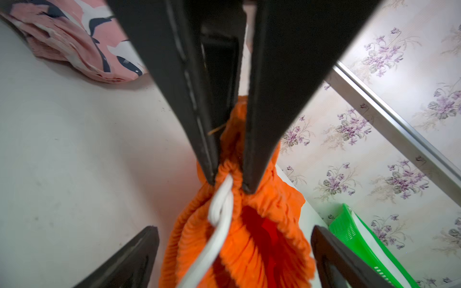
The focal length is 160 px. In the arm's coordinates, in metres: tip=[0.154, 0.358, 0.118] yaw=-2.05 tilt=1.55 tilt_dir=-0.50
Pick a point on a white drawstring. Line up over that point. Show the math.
White drawstring: pixel (221, 206)
Spot straight below the gripper: (231, 235)
Error right in the picture ≈ -0.026 m
Error up in the picture ≈ -0.012 m (measured parallel to the ground, though from here the point appears above the landing spot)
Picture right, in the arm's axes = (cos(yaw), sin(yaw)) = (cos(-2.05), sin(-2.05)) = (-0.461, -0.887)
Picture up, in the arm's axes = (-sin(yaw), cos(yaw)) = (0.887, -0.461)
Move = error right × picture right + error up × picture up = -0.026 × (-0.461, -0.887) + (-0.012) × (0.887, -0.461) = (0.001, 0.029) m
Target = tip + move = (0.154, 0.358) + (0.001, 0.029) = (0.155, 0.387) m
Length of the move = √(0.001² + 0.029²) = 0.029 m
Lined up before moving (within 0.02 m)? 0.029 ≥ 0.02, so no
